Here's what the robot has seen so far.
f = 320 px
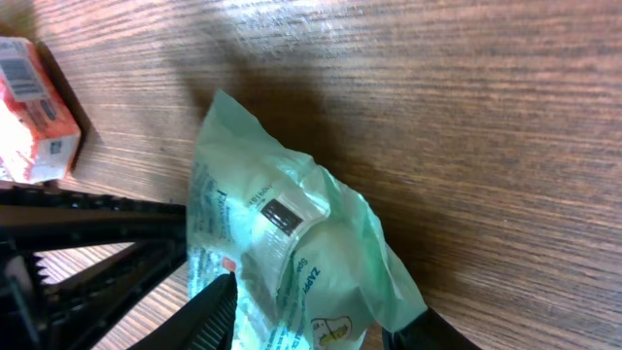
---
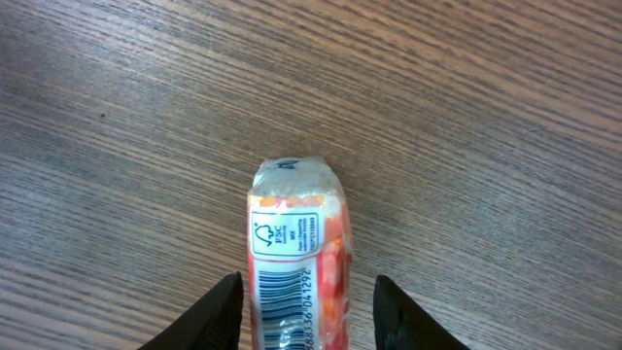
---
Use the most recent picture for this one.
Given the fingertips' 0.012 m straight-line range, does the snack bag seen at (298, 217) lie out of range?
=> Yes.
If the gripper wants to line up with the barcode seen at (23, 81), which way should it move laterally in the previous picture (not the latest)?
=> left
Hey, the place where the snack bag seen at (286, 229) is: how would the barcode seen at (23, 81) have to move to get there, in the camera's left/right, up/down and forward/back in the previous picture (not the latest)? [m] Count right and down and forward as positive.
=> [+0.158, +0.067, -0.102]
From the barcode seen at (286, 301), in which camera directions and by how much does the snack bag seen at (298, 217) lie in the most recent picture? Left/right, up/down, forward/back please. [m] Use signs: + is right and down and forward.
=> [+0.003, -0.021, -0.002]
